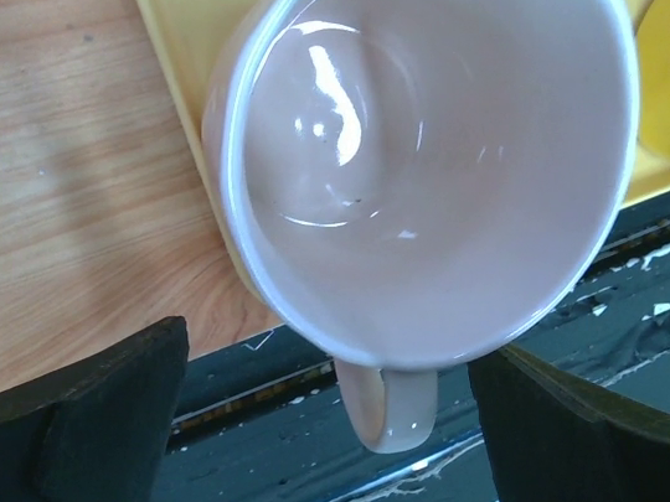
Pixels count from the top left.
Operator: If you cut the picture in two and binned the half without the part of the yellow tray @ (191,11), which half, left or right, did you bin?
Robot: Right
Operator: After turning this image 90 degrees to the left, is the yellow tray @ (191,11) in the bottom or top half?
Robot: Bottom
